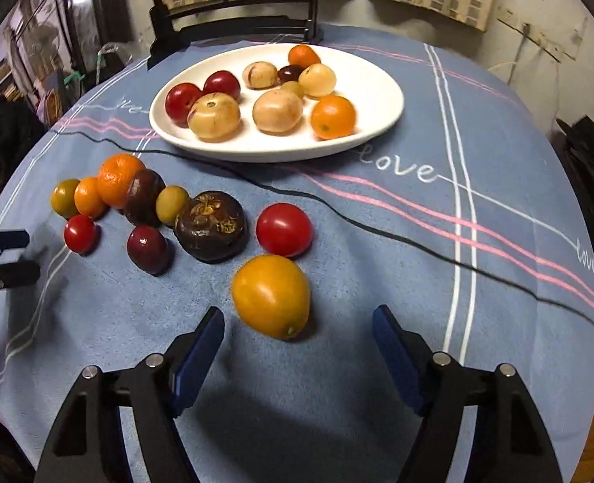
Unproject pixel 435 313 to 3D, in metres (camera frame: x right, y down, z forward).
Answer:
(0.080, 0.041, 0.123)

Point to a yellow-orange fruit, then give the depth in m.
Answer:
(271,295), 0.104 m

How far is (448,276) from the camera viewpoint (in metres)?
0.13

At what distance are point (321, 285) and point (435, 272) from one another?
7.1cm

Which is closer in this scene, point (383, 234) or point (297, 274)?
point (297, 274)

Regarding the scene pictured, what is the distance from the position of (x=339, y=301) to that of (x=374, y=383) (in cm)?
4.9

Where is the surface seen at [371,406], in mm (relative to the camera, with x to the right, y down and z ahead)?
(37, 82, 101)

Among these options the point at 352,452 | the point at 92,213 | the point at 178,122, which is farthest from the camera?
the point at 178,122

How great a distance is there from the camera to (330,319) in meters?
0.12

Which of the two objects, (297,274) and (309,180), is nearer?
(297,274)

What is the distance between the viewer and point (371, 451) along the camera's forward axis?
0.09 meters

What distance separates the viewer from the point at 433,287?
0.429 feet

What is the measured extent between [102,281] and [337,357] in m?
0.17

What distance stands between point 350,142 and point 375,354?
132 millimetres

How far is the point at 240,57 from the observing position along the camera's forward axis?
26.3cm

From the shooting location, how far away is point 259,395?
0.348ft

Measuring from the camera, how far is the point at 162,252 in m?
0.14

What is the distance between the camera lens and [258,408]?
0.10 metres
